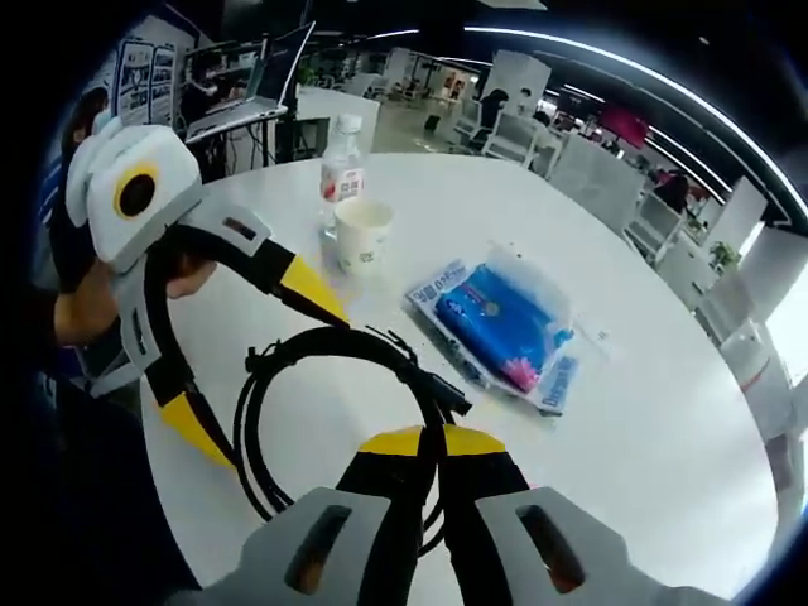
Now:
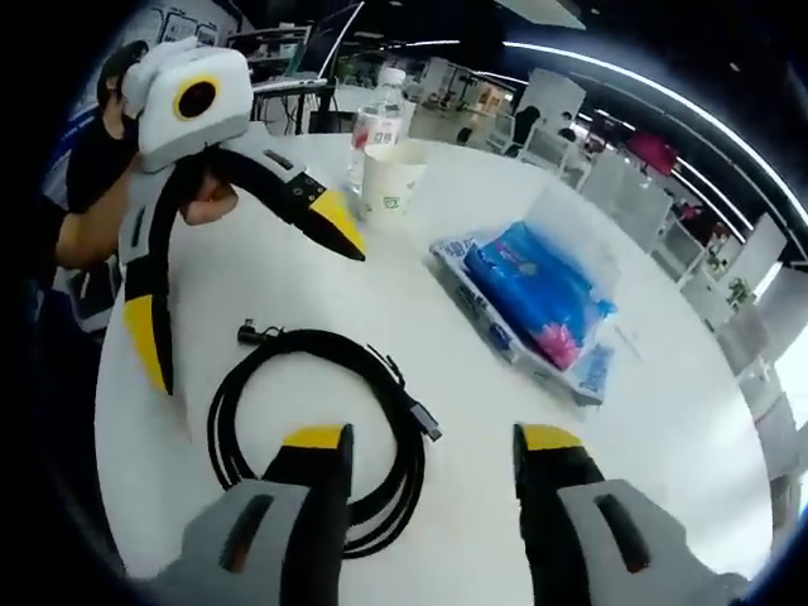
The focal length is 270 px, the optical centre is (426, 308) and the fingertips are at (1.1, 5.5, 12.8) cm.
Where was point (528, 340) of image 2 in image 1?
[495, 372]
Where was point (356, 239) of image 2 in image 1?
[335, 307]
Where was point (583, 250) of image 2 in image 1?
[539, 290]
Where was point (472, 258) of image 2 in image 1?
[442, 306]
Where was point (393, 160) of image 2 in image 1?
[361, 224]
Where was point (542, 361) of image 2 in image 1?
[508, 388]
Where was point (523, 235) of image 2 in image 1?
[486, 277]
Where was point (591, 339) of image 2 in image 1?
[550, 364]
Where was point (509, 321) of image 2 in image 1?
[479, 357]
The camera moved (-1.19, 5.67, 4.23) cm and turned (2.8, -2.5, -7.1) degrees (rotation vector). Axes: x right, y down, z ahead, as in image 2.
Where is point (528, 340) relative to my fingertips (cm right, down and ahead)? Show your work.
Match in image 1: (495, 372)
Lens distortion: small
Without the rotation = (495, 372) rotated by (-2.8, 2.5, 7.1) degrees = (499, 396)
Parallax in y = 396 - 340 = 56 px
Pixels from centre = 396 - 308 = 88 px
Depth = (focal length * move down - pixels from centre * move ahead) / parallax = (270 * 5.67 - 88 * 4.23) / 56 = (1530.9 - 372.24) / 56 = 1158.66 / 56 = 20.7 cm
Right of the camera ~ 8.2 cm
Down from the camera ~ 2.6 cm
Offset = (right, down, depth) - fingertips = (8.2, 2.6, 20.7) - (1.1, 5.5, 12.8) = (7.1, -2.9, 7.9) cm
Between the fingers? no
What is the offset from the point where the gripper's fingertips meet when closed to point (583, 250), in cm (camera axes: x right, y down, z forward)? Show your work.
Match in image 1: (539, 290)
Lens distortion: too large to triangulate
Depth ~ 19.0 cm
Right of the camera ~ 12.8 cm
Down from the camera ~ -4.7 cm
Offset = (right, down, depth) - fingertips = (12.8, -4.7, 19.0) - (1.1, 5.5, 12.8) = (11.7, -10.2, 6.2) cm
Between the fingers? no
